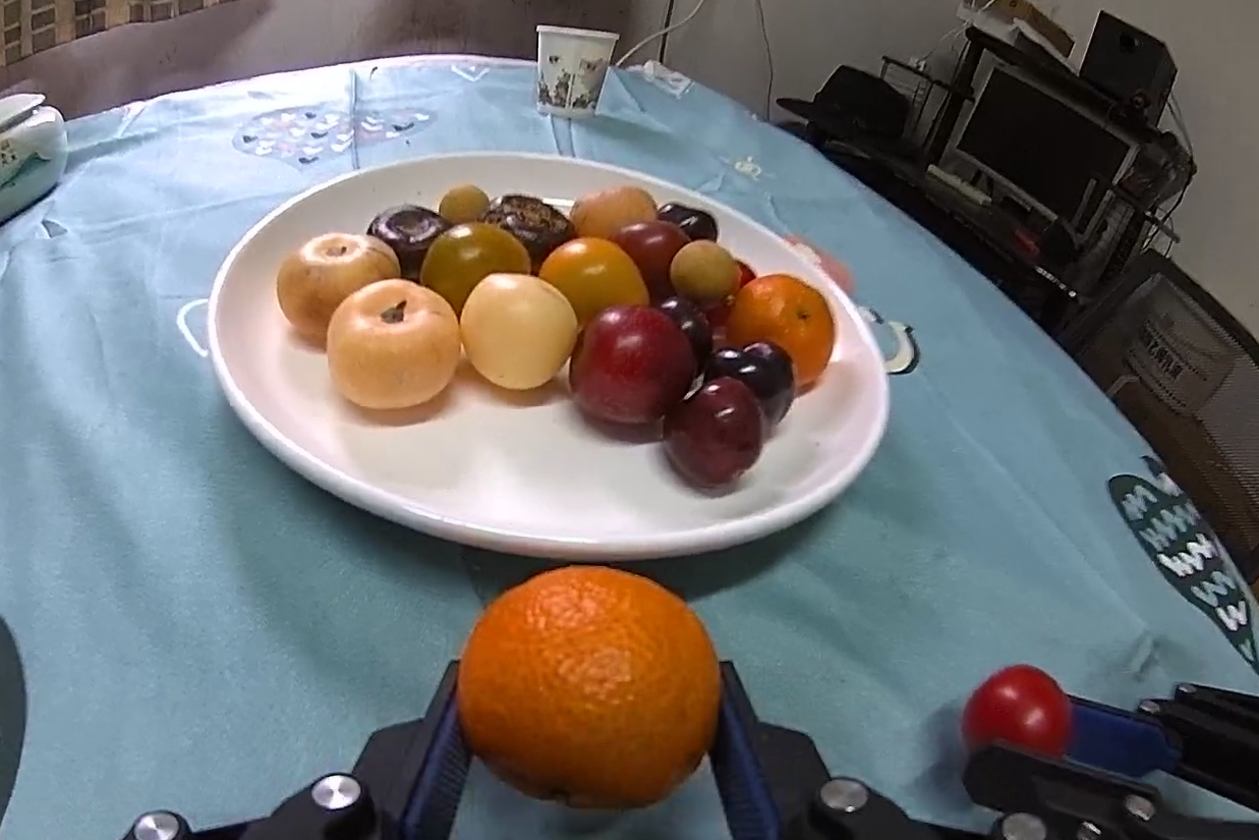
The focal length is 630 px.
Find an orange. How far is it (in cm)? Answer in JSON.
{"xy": [585, 675], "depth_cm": 9.1}
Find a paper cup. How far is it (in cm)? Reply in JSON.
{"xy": [574, 59], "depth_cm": 42.6}
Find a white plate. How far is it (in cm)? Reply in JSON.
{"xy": [495, 472], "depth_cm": 18.4}
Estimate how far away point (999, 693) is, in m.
0.129
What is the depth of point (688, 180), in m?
0.391
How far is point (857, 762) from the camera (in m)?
0.149
